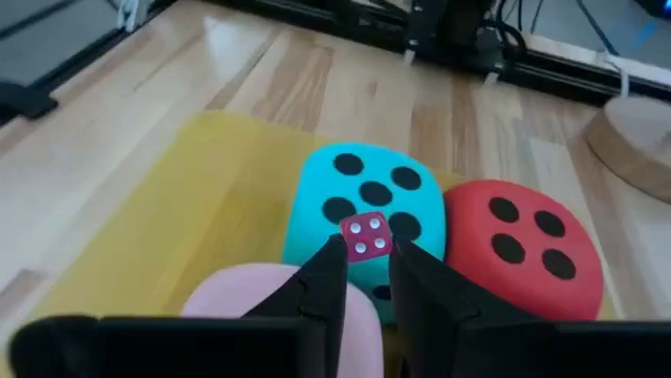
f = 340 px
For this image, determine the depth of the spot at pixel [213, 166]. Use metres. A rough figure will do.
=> 0.27 m
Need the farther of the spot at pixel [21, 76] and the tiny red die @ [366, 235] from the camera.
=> the spot at pixel [21, 76]
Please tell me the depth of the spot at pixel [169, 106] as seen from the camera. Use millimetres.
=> 311 mm
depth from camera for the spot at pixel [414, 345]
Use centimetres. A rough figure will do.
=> 8 cm
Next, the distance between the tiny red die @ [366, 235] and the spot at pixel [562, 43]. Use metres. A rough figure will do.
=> 0.61 m
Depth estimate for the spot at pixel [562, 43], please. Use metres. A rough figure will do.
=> 0.54 m
